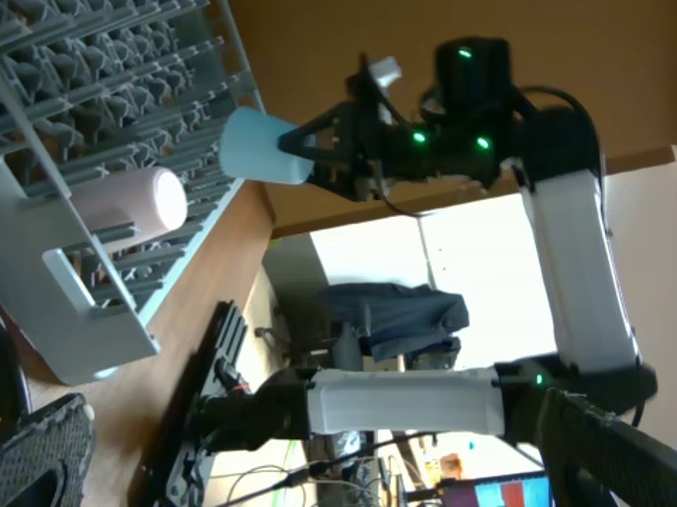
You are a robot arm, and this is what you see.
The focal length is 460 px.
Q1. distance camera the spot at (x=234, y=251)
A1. ~30.4 inches

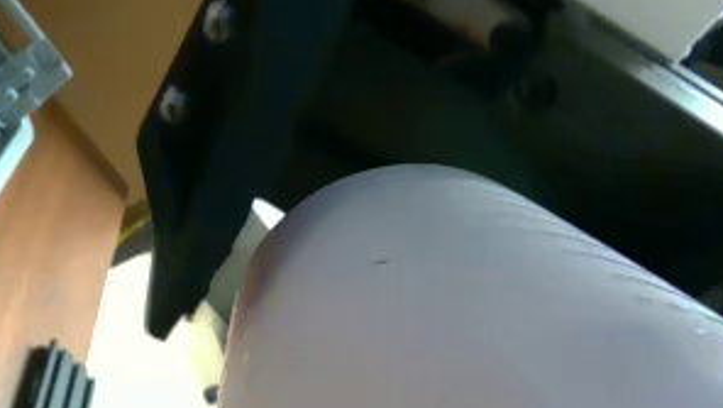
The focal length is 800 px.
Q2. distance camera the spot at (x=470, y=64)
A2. ~6.6 inches

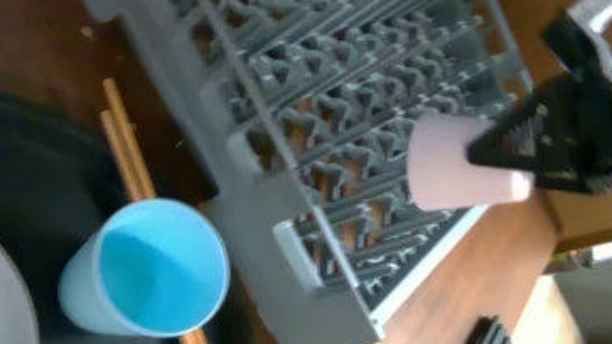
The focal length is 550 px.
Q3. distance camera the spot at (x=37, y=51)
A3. ~16.0 inches

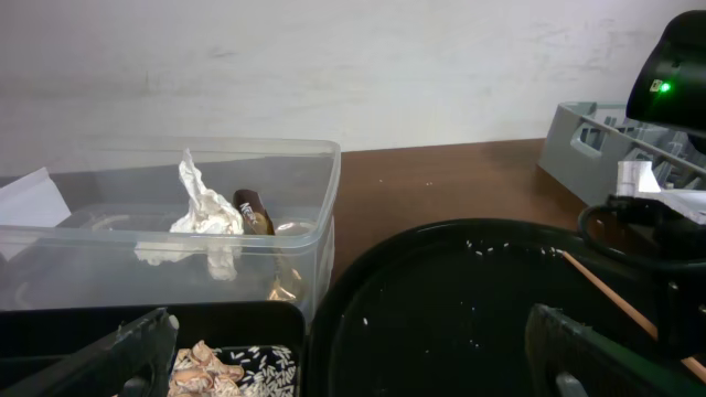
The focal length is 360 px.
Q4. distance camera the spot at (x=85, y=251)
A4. ~10.1 inches

